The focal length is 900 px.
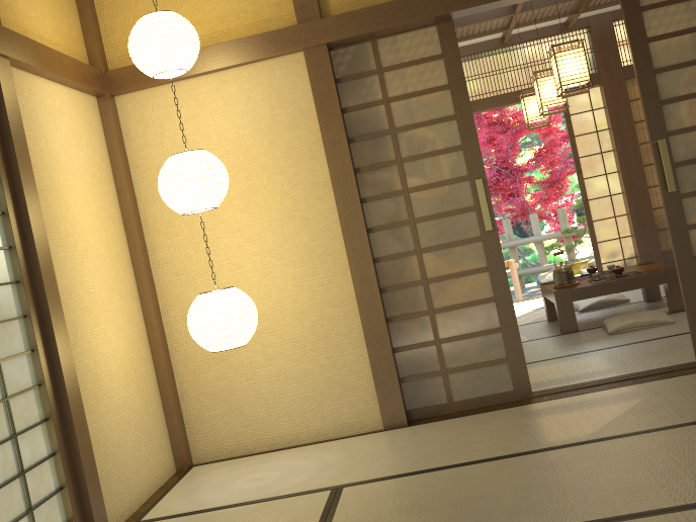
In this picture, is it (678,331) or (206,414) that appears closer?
(206,414)

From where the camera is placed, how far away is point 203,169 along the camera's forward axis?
14.4ft

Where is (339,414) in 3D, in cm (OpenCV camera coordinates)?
(-5, 89, 522)

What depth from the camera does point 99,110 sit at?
518cm

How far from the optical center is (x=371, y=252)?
5158 mm

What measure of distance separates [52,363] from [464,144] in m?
2.61

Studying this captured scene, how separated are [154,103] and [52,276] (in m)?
1.61

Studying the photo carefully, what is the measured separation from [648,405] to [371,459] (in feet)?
4.56

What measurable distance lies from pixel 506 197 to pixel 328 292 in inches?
380

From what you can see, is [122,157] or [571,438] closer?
[571,438]

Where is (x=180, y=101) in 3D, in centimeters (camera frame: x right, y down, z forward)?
(-98, -93, 523)

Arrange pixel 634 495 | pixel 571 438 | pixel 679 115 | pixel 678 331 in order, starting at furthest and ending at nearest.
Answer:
pixel 678 331, pixel 679 115, pixel 571 438, pixel 634 495

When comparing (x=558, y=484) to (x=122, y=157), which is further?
(x=122, y=157)

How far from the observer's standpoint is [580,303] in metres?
8.44

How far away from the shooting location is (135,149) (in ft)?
17.3

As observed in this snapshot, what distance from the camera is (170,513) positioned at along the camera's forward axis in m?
4.29

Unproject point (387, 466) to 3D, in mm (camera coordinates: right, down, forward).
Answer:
(190, 984, 4311)

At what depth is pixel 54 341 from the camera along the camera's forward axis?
3.90 meters

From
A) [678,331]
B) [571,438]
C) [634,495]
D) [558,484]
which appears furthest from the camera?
[678,331]

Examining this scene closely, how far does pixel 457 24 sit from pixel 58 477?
632cm

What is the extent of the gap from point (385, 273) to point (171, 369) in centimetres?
139

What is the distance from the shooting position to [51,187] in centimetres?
430

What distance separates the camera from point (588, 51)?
10.2m
